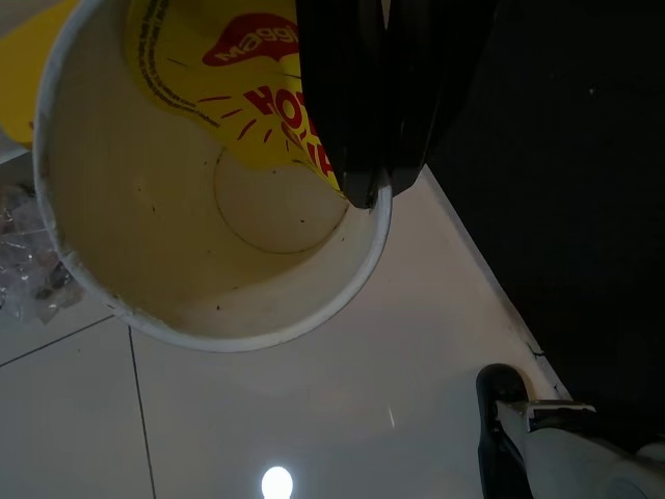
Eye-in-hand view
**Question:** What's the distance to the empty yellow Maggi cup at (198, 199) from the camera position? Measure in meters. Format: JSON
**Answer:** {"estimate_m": 0.16}

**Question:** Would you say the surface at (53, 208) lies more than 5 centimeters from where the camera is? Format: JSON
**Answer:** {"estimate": true}

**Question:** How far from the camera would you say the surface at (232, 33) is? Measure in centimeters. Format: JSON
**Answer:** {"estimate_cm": 10}

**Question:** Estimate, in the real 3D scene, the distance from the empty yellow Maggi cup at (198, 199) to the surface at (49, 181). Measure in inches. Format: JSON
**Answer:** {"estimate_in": 3}

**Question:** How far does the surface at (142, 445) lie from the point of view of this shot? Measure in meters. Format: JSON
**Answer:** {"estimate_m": 0.63}

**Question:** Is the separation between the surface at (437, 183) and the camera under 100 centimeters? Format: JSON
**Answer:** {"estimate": true}

